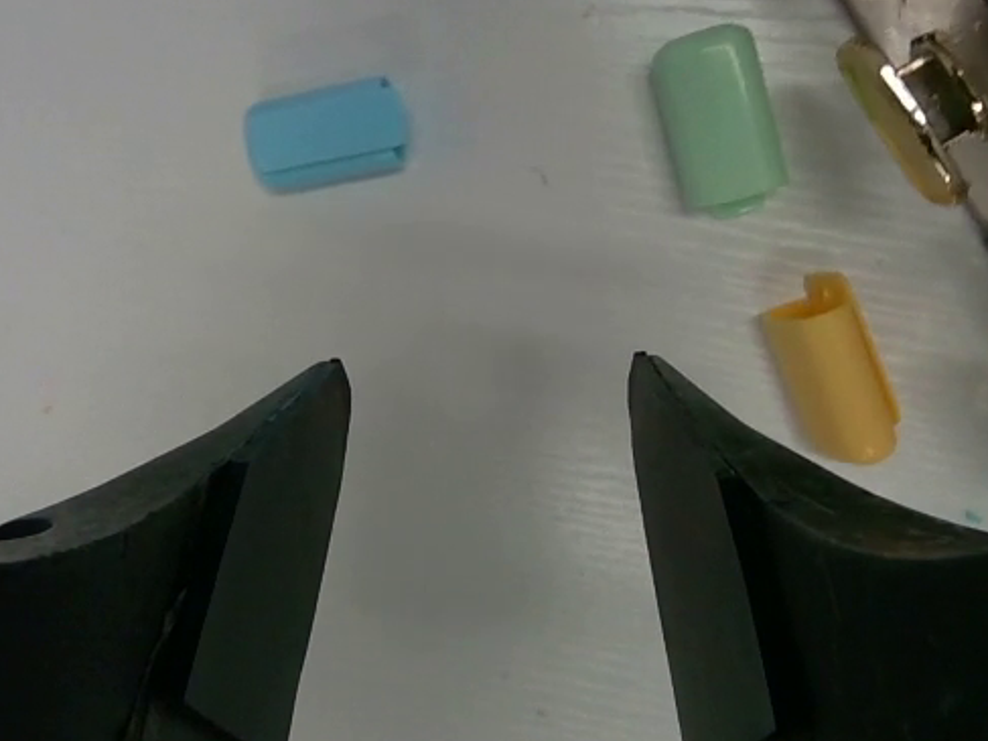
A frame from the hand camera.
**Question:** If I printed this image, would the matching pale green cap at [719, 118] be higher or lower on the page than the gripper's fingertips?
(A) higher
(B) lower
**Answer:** (A)

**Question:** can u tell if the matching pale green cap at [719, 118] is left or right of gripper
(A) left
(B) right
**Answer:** (B)

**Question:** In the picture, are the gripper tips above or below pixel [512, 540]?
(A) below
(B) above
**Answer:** (B)

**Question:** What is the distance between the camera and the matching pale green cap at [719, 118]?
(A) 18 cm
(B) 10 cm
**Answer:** (A)

